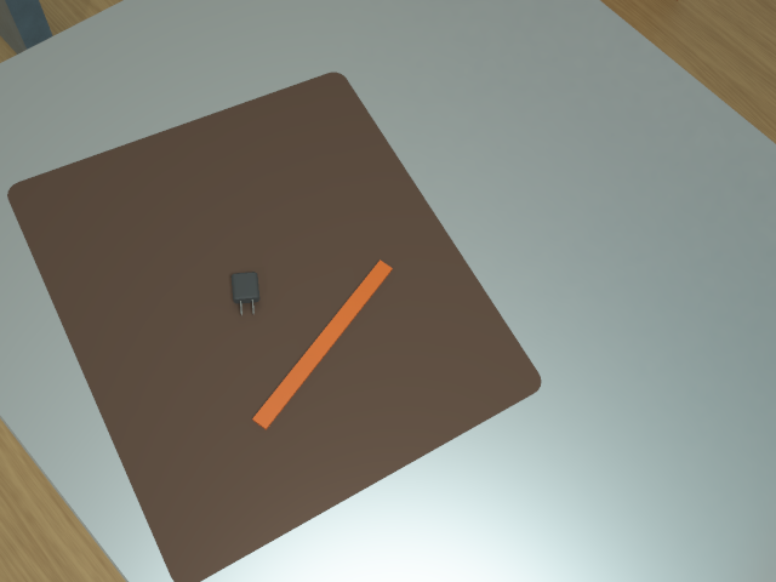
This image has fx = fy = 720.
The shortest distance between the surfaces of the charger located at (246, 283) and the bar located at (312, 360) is 7 cm.
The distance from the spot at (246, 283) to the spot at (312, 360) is 11 cm.
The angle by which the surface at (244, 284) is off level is 0°.
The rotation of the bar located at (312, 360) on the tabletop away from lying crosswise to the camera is 56°.
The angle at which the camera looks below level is 64°.
